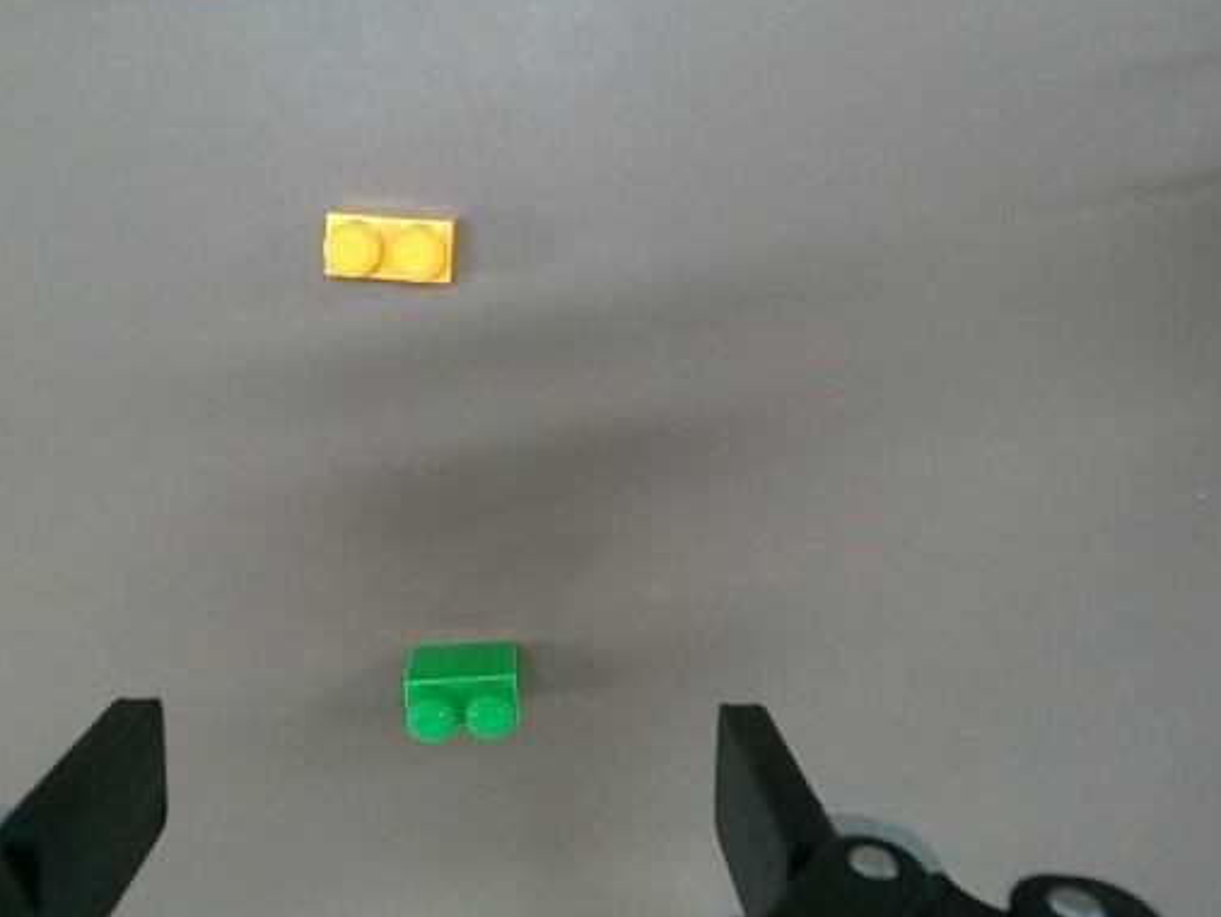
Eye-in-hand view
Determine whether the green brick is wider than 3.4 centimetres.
yes

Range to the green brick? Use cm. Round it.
roughly 51 centimetres

